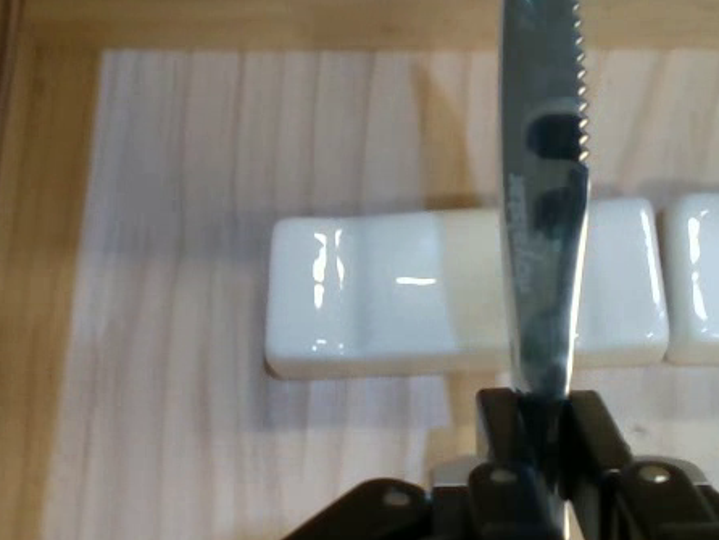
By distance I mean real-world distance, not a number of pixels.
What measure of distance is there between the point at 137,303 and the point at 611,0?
159 mm

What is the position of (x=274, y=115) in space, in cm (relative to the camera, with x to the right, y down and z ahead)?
(-2.6, -4.8, 30.0)

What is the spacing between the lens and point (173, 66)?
30.7cm

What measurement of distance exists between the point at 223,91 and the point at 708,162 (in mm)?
146

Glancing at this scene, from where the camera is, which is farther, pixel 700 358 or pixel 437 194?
pixel 437 194

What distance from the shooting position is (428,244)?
0.263 m

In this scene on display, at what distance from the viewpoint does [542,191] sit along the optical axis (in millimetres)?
158

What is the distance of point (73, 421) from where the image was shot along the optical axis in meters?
0.282

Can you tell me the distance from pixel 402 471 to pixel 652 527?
0.150m

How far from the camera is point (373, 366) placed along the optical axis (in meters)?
0.263

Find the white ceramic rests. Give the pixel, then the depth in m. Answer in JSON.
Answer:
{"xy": [384, 294], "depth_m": 0.260}

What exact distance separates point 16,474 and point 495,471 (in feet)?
0.603

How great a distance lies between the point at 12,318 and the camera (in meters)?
0.292

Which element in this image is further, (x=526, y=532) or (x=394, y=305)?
(x=394, y=305)

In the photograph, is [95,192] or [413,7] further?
[95,192]

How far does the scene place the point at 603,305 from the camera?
0.252 m

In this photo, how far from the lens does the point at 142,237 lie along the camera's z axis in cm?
29.5

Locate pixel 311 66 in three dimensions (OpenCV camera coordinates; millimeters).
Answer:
(-15, -63, 302)
